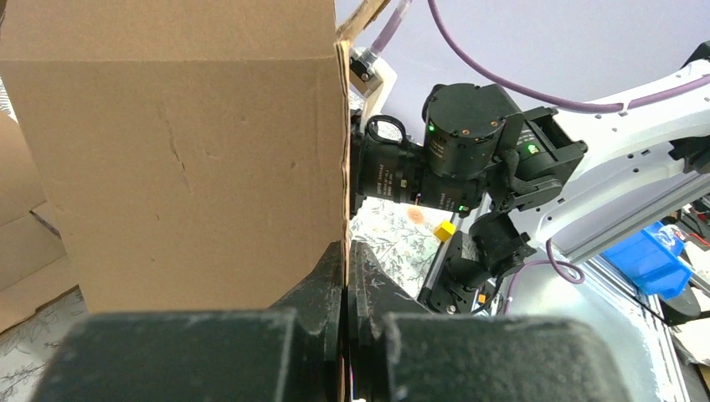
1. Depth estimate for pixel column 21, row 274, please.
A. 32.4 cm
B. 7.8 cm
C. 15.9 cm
A. 32.4 cm
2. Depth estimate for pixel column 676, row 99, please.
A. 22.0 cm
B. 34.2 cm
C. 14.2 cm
B. 34.2 cm
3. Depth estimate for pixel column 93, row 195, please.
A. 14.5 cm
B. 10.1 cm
A. 14.5 cm
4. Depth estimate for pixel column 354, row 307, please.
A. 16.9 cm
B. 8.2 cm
B. 8.2 cm
